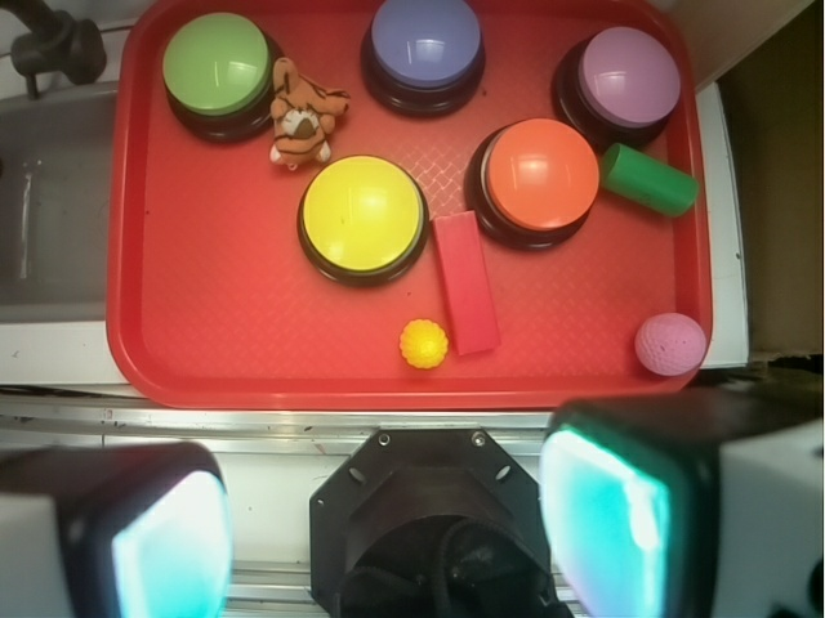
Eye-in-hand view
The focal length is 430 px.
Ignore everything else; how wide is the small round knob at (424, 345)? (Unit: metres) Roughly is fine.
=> I'd put it at 0.03 meters.
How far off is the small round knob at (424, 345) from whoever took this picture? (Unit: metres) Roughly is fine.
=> 0.27 meters or so.
